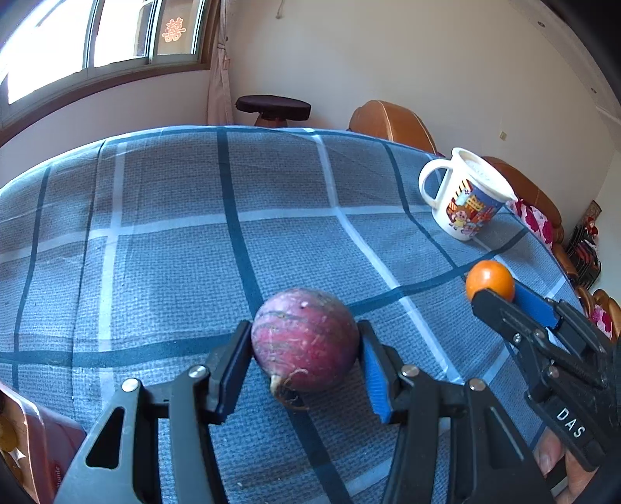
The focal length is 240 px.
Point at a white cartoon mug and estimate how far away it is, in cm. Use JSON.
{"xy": [464, 199], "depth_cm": 22.9}
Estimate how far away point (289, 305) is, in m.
0.100
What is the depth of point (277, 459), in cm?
8.8
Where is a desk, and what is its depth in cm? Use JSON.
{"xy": [174, 240], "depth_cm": 16.5}
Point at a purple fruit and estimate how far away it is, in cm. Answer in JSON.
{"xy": [305, 341], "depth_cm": 9.0}
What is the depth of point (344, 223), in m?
0.227
